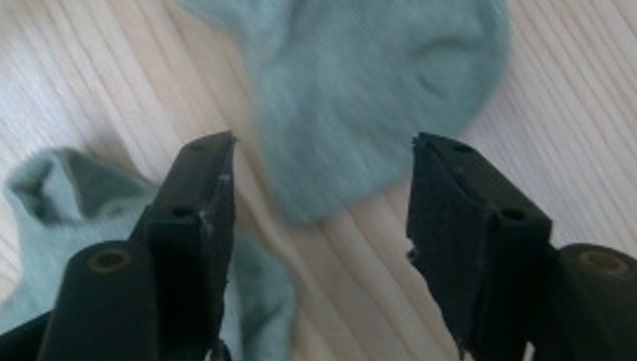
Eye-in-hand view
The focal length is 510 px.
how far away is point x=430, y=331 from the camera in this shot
In this image, the depth of point x=430, y=331 is roughly 16.3 cm.
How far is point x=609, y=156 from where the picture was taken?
Judging by eye, point x=609, y=156 is 16.6 cm from the camera.
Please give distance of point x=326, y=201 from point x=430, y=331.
Between point x=326, y=201 and point x=430, y=331, the distance is 5.4 cm.
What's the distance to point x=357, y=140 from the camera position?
From the lens, point x=357, y=140 is about 13.7 cm away.
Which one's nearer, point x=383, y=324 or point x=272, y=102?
Between point x=383, y=324 and point x=272, y=102, the lens is nearest to point x=272, y=102.
